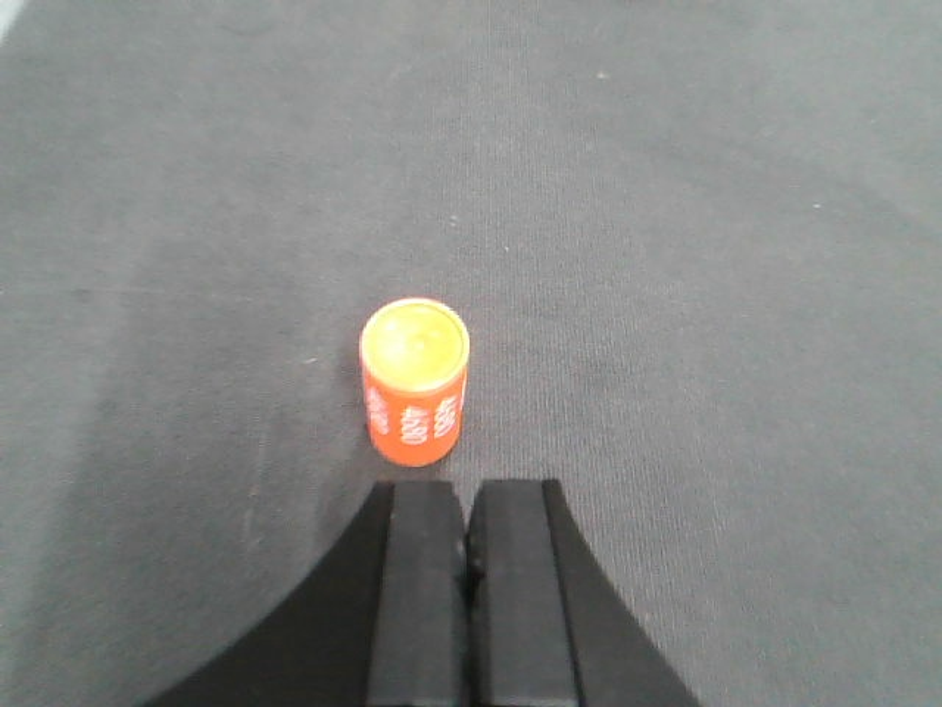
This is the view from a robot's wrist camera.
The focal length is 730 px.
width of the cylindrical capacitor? Approx. 44 mm
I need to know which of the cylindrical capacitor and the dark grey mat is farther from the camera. The dark grey mat
